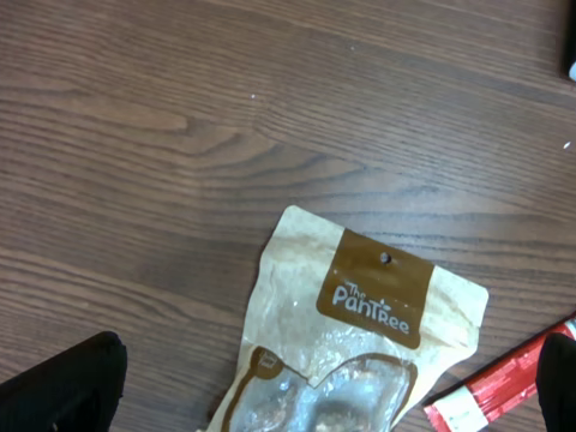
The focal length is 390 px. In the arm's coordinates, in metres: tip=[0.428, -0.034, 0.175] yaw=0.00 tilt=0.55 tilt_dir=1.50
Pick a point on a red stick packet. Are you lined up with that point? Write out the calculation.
Red stick packet: pixel (495, 390)
Going straight down, the gripper lands at: (314, 291)
Offset right in the image ~ 0.126 m
Offset up in the image ~ -0.068 m
Image right, in the arm's axes = (cos(yaw), sin(yaw)) = (cos(0.00), sin(0.00)) = (1.000, 0.000)
Image up, in the arm's axes = (-sin(yaw), cos(yaw)) = (0.000, 1.000)
Move = offset right * image right + offset up * image up = 0.126 * (1.000, 0.000) + (-0.068) * (0.000, 1.000) = (0.126, -0.068) m
Goal = tip + move = (0.428, -0.034) + (0.126, -0.068) = (0.554, -0.102) m
Distance to move = sqrt(0.126**2 + (-0.068)**2) = 0.143 m
Lined up (within 0.02 m)? 0.143 >= 0.02, so no
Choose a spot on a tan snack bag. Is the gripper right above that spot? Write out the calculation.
Tan snack bag: pixel (364, 317)
Going straight down, the gripper lands at: (314, 291)
Offset right in the image ~ 0.032 m
Offset up in the image ~ -0.015 m
Image right, in the arm's axes = (cos(yaw), sin(yaw)) = (cos(0.00), sin(0.00)) = (1.000, 0.000)
Image up, in the arm's axes = (-sin(yaw), cos(yaw)) = (0.000, 1.000)
Move = offset right * image right + offset up * image up = 0.032 * (1.000, 0.000) + (-0.015) * (0.000, 1.000) = (0.032, -0.015) m
Goal = tip + move = (0.428, -0.034) + (0.032, -0.015) = (0.460, -0.049) m
Distance to move = sqrt(0.032**2 + (-0.015)**2) = 0.035 m
Lined up (within 0.02 m)? 0.035 >= 0.02, so no
